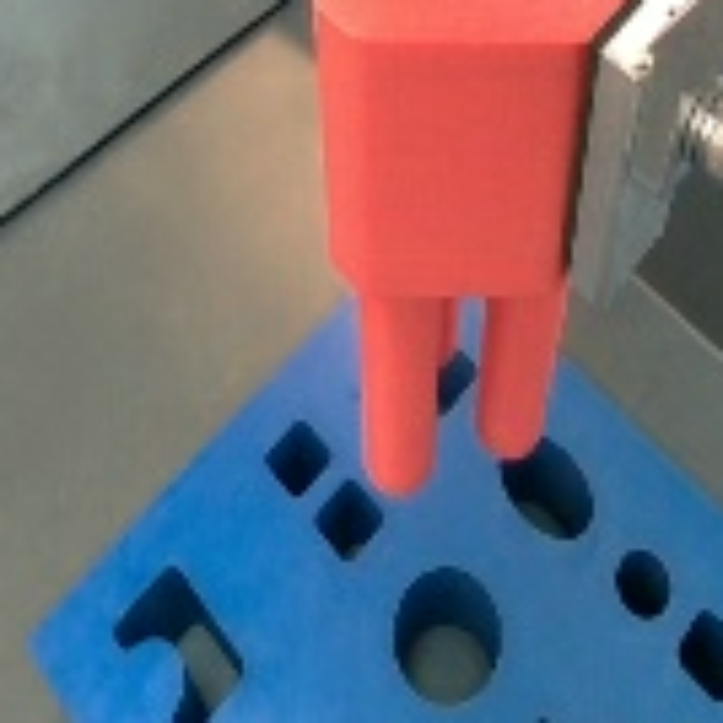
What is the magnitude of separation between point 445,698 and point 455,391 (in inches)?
4.23

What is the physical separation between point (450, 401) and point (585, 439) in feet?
0.24

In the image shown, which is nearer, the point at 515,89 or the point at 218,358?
the point at 515,89

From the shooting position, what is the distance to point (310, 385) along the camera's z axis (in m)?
0.39

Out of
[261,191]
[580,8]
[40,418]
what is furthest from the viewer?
[261,191]

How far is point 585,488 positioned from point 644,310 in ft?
0.41

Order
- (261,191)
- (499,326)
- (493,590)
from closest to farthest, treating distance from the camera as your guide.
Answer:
(499,326), (493,590), (261,191)

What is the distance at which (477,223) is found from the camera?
0.12 meters

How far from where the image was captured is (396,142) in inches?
4.49

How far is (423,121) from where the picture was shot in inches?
4.40

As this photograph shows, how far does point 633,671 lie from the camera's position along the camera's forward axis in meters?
0.33

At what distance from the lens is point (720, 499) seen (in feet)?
1.33

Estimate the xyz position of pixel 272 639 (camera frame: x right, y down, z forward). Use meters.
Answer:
(-0.035, 0.083, 0.344)

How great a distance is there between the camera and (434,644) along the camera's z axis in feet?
1.26

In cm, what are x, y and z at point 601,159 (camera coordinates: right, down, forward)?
(3.3, -2.1, 11.1)

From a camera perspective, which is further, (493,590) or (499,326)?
(493,590)

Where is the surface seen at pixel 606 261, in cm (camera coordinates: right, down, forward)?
(3.6, -1.1, 12.1)

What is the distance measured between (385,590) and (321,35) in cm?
25.9

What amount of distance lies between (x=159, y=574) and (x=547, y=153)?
11.12 inches

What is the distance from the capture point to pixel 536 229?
0.12m

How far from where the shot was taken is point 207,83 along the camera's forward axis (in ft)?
1.82

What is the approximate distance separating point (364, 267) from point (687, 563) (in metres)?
0.26

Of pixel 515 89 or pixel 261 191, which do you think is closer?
pixel 515 89
